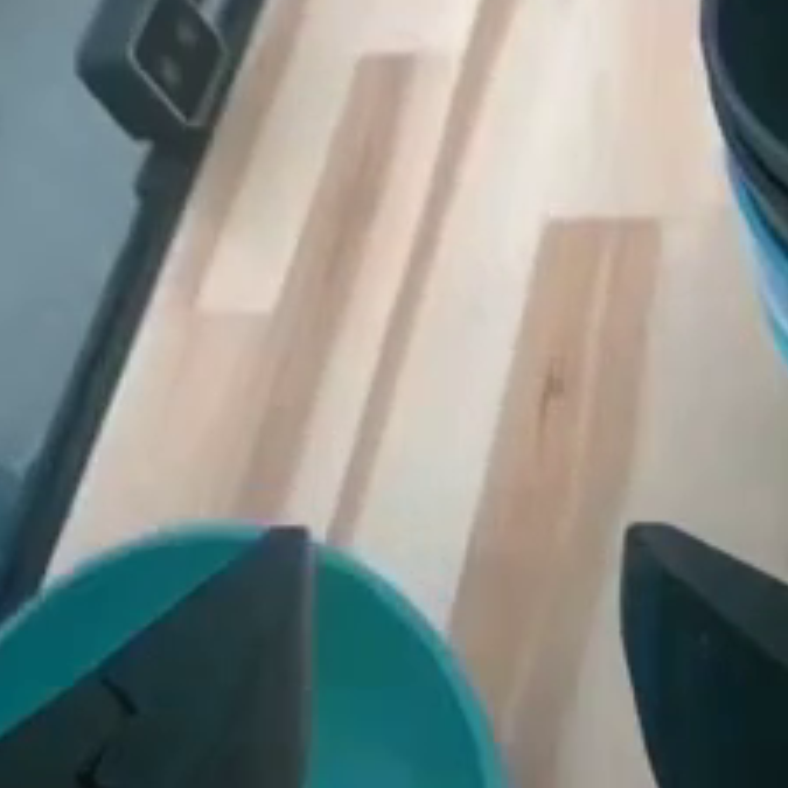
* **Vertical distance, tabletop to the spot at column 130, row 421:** 0 centimetres
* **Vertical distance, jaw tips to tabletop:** 18 centimetres
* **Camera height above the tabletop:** 28 centimetres
